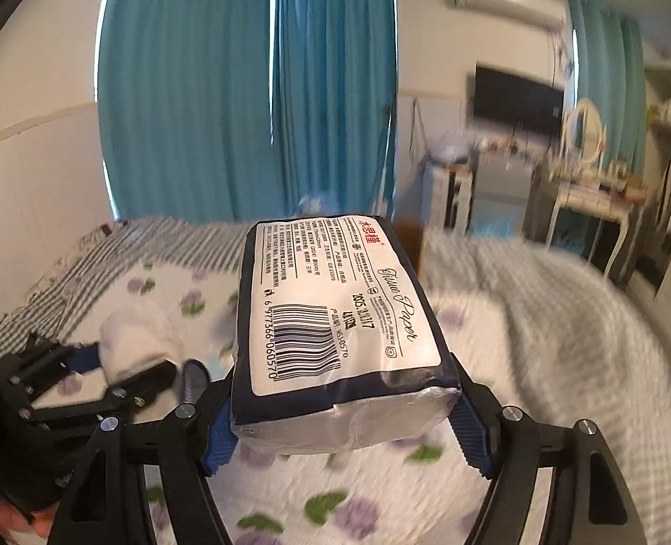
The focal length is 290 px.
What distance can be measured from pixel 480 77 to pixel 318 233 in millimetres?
2139

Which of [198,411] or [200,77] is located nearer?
[198,411]

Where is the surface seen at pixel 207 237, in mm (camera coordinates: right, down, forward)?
(-333, -91, 691)

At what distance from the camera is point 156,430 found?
0.206ft

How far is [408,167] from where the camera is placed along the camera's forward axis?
2.007 meters

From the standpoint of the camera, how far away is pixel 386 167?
2.076 m

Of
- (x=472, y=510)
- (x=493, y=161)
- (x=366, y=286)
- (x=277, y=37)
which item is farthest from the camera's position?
(x=277, y=37)

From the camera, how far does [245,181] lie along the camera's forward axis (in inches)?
68.68

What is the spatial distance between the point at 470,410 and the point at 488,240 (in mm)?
659

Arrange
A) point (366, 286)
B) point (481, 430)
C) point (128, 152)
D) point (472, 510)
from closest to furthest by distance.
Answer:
point (481, 430) < point (366, 286) < point (472, 510) < point (128, 152)

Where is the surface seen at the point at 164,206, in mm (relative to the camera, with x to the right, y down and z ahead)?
(-796, -308, 1138)

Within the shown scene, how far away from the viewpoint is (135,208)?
3.181 feet

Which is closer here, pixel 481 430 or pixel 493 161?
pixel 481 430

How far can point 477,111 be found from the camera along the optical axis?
5.279ft

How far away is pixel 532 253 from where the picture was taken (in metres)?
0.547

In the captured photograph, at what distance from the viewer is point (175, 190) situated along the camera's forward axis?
46.69 inches

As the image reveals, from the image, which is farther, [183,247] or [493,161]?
[493,161]

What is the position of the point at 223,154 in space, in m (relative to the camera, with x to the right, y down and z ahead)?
(-0.657, -0.686, 1.483)

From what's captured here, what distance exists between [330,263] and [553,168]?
7.185ft

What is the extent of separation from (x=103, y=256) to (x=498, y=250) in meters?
1.061

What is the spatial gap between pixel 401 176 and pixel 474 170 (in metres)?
0.626

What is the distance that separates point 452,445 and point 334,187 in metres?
2.192

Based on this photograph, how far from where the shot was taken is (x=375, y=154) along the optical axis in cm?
207.7
